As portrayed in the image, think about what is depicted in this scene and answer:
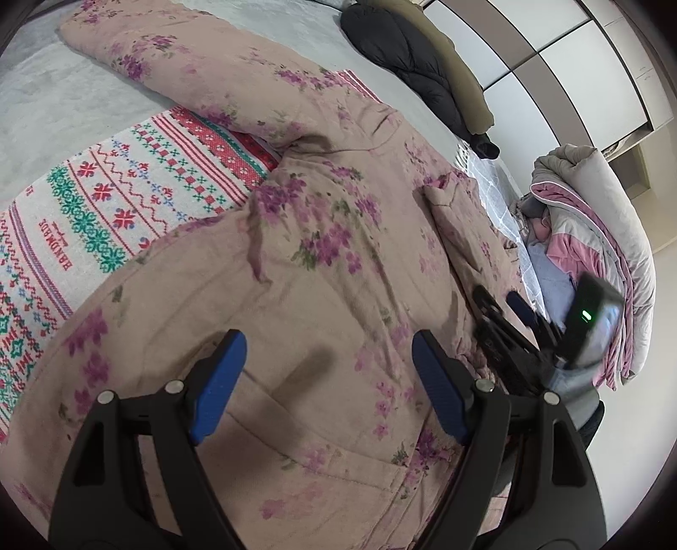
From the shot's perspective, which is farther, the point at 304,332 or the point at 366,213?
the point at 366,213

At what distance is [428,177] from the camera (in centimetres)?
29.9

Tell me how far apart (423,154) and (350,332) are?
11.09 inches

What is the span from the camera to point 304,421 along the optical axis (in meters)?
0.12

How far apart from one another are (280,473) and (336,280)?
118 millimetres

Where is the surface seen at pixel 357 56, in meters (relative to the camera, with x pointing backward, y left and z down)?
(-0.435, -0.062, -0.475)

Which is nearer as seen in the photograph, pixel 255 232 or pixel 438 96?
pixel 255 232

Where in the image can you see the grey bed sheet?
(51, 110)

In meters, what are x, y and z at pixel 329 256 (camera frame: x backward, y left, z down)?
(-0.161, 0.000, -0.008)

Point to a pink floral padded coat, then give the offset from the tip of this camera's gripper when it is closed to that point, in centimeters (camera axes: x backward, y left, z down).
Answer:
[330,237], offset (-3.4, -0.1, -5.5)

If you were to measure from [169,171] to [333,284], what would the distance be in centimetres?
14.1

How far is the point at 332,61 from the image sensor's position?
356 millimetres

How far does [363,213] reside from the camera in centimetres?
18.3

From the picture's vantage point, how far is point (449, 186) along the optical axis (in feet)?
1.02

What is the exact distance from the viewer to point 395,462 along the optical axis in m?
0.14

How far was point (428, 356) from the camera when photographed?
0.307 ft

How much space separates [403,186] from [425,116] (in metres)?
0.39

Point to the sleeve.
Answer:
(457, 229)

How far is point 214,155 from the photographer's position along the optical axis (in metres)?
0.18

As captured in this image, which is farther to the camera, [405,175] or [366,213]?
[405,175]
